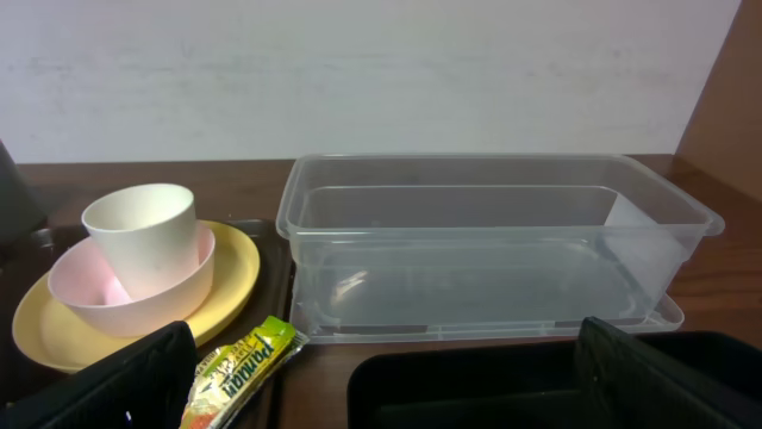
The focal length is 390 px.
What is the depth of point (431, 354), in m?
0.237
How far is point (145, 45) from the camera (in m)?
0.516
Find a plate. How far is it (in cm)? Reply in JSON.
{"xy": [56, 340], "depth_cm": 28.7}
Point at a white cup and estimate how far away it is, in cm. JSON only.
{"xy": [141, 209], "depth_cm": 32.1}
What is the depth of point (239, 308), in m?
0.317
